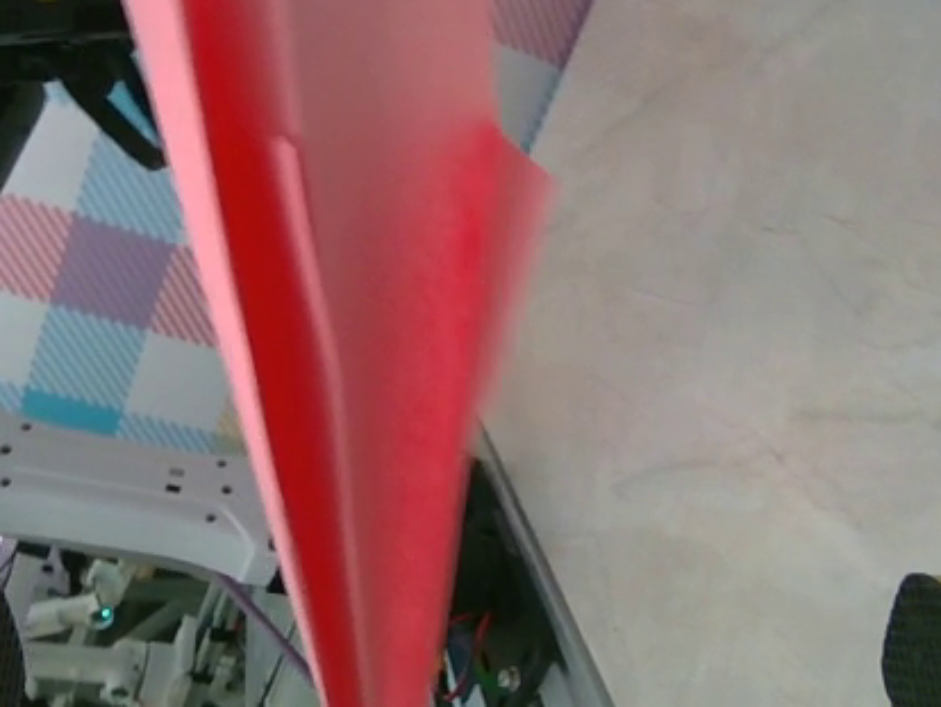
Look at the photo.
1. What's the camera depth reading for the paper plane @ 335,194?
0.104 m
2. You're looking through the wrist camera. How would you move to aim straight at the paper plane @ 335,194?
0.013 m left, then 0.036 m up
